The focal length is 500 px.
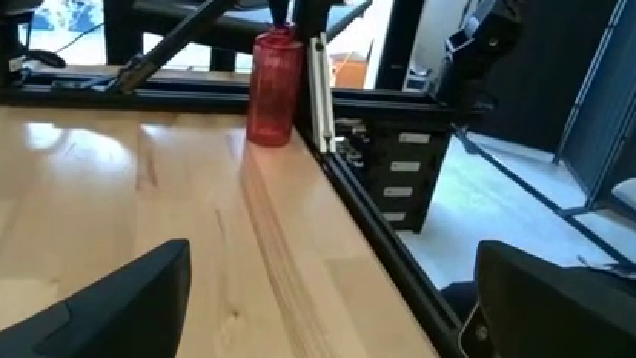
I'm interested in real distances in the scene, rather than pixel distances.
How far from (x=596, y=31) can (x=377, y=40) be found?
1.292 metres

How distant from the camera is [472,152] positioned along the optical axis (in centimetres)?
280.4

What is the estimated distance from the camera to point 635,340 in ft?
0.220

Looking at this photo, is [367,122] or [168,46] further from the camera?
[367,122]

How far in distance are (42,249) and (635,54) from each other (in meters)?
2.684

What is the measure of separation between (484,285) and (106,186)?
38.5 cm

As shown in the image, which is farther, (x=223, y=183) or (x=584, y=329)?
(x=223, y=183)

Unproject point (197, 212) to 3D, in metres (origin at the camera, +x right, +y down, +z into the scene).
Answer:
(-0.102, 0.028, 0.414)

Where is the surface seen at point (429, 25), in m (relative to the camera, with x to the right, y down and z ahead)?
(0.701, -0.976, 3.190)

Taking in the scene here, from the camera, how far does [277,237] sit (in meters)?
0.403

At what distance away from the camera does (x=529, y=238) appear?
6.789ft

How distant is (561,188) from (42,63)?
2.548 metres

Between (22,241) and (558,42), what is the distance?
2.801 m

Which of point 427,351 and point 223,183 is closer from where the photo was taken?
point 427,351

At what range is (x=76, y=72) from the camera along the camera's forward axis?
1.948ft

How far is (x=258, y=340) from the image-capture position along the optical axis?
30.2 cm

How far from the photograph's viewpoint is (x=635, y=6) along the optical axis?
2.413 metres

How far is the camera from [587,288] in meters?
0.084

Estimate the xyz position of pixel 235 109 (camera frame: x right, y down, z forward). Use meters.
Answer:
(-0.105, -0.087, 0.622)

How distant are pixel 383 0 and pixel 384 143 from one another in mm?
1492

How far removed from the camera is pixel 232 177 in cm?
47.9

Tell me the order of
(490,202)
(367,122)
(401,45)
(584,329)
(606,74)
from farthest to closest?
1. (606,74)
2. (490,202)
3. (401,45)
4. (367,122)
5. (584,329)

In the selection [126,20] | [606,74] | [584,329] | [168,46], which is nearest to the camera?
[584,329]
